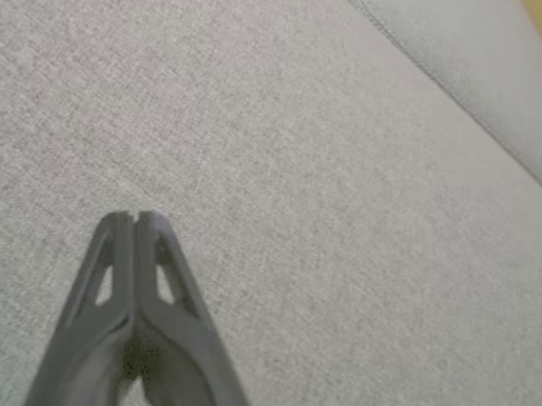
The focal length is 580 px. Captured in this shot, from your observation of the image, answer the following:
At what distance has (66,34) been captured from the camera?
177mm

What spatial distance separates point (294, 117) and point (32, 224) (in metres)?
0.139

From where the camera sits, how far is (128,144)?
0.175 m

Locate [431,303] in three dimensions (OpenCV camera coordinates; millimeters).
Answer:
(63, 41, 255)

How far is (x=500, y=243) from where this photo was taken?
339mm

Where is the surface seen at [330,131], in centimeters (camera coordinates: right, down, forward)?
(2.5, -3.1, 26.8)

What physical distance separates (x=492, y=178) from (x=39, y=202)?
0.320m

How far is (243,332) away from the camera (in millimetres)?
176

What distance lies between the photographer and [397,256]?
0.255m

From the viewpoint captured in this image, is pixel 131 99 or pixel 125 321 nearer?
pixel 125 321

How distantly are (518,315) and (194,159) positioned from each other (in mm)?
193

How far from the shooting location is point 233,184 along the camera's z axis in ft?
0.663

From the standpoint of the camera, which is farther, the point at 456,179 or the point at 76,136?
the point at 456,179

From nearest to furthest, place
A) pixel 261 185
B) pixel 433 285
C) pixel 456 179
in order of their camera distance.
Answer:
pixel 261 185
pixel 433 285
pixel 456 179

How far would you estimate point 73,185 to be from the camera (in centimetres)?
15.4

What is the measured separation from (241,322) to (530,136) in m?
0.640

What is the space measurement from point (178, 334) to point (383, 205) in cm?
20.3

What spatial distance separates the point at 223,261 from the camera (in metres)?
0.183

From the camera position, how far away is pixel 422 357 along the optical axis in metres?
0.233

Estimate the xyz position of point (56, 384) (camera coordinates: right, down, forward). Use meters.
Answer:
(-0.025, 0.021, 0.064)

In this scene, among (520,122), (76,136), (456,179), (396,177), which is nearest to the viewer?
(76,136)

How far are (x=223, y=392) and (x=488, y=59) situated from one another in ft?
2.418
